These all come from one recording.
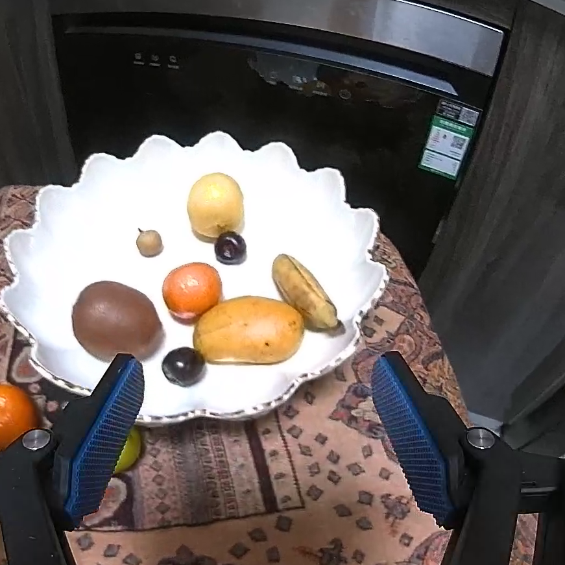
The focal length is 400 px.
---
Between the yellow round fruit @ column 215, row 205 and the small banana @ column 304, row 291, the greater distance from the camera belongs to the yellow round fruit.
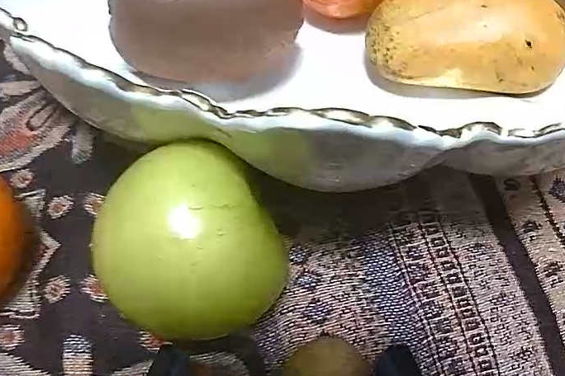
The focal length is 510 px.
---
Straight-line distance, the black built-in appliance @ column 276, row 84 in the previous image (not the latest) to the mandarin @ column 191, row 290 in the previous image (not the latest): 10.6 inches.
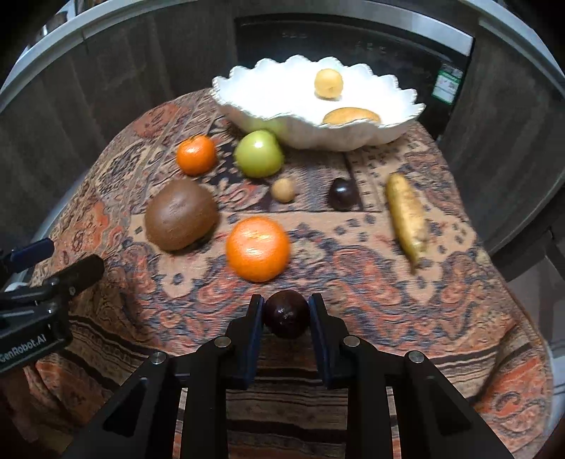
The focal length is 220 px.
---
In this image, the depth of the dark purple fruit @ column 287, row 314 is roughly 4.1 inches.
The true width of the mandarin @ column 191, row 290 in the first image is 1.7 inches.
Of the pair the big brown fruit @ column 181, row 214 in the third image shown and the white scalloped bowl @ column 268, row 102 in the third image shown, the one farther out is the white scalloped bowl.
